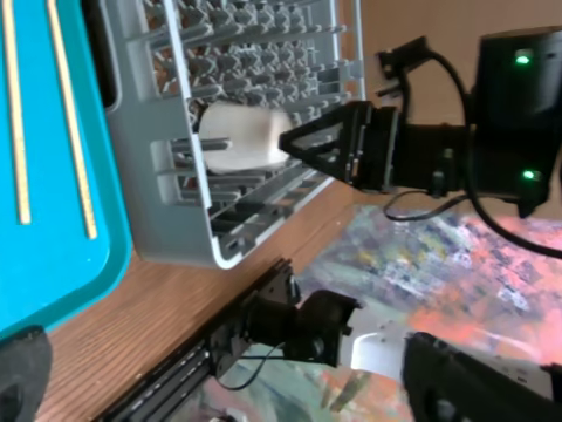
Tell me the horizontal and vertical moves to align the end effector with the chopstick at pixel (x=64, y=75).
Options: left 13.8cm, then down 3.5cm | right 13.8cm, then up 3.5cm | right 13.8cm, then down 3.5cm | left 13.8cm, then up 3.5cm

left 13.8cm, then up 3.5cm

What's the along-axis gap between the gripper tips and the chopstick at pixel (x=64, y=75)?
Options: 26.7cm | 51.7cm

26.7cm

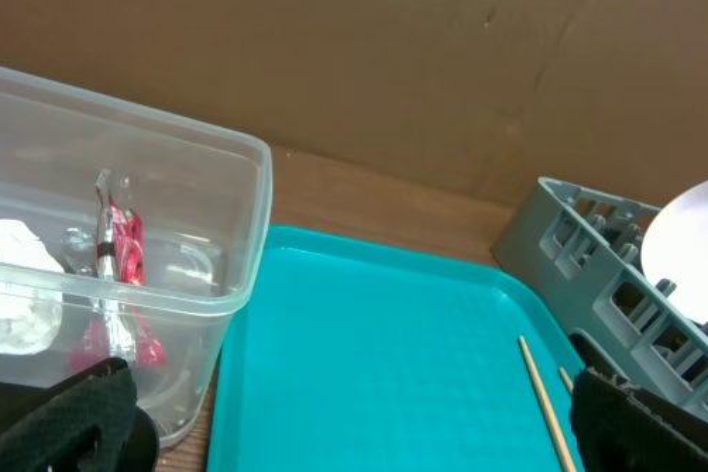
Tell me the horizontal and vertical moves to align the end effector with the chopstick at pixel (x=549, y=416).
Options: left 14.5cm, then up 20.7cm | right 14.5cm, then down 20.7cm | left 14.5cm, then down 20.7cm | right 14.5cm, then up 20.7cm

right 14.5cm, then down 20.7cm

What's the along-axis gap between the gripper tips and the chopstick at pixel (x=549, y=416)?
Options: 7.8cm | 17.1cm | 11.6cm | 5.3cm

17.1cm

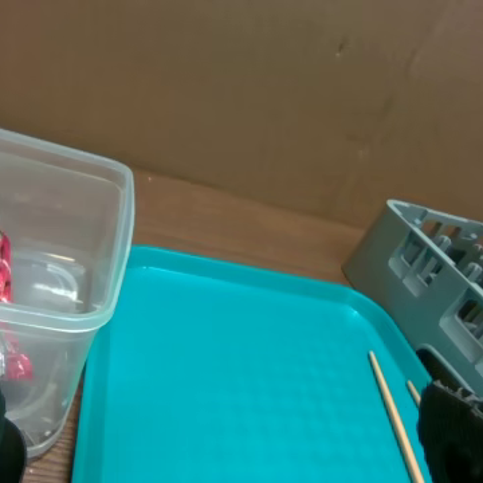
Tell me the horizontal and vertical moves to align the end effector with the chopstick at pixel (x=397, y=427).
Options: right 14.5cm, then up 20.7cm | left 14.5cm, then down 20.7cm | right 14.5cm, then down 20.7cm | left 14.5cm, then up 20.7cm

right 14.5cm, then down 20.7cm

What's the along-axis gap between the gripper tips and the chopstick at pixel (x=397, y=427)?
Options: 36.1cm | 17.1cm | 8.1cm | 3.8cm

17.1cm

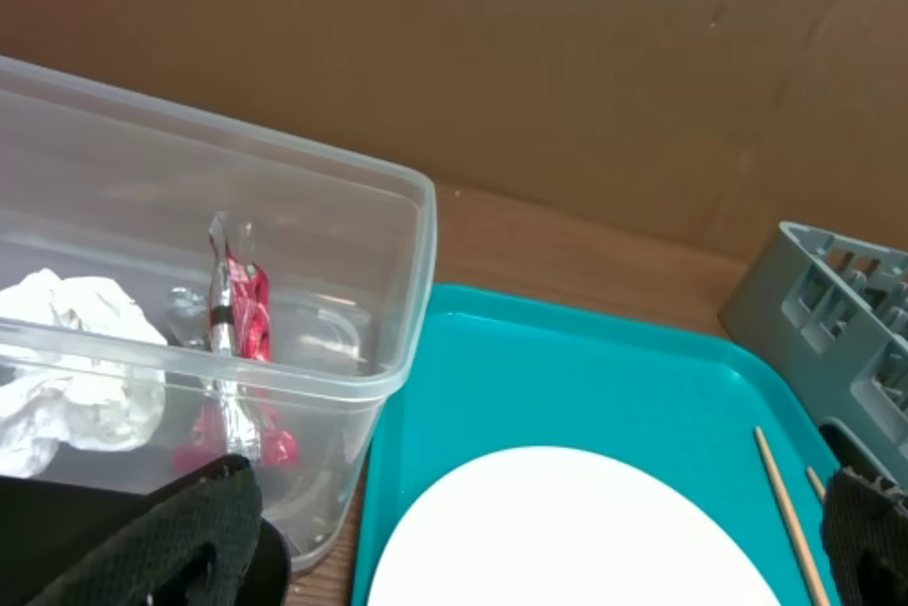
Tell me the horizontal and vertical moves to align the end effector with the chopstick at pixel (x=799, y=541).
Options: left 14.6cm, then up 20.8cm | left 14.6cm, then down 20.8cm | right 14.6cm, then down 20.8cm | right 14.6cm, then up 20.8cm

right 14.6cm, then down 20.8cm

What's the along-axis gap between the gripper tips and the chopstick at pixel (x=799, y=541)?
Options: 10.0cm | 16.4cm | 26.9cm | 44.1cm

16.4cm

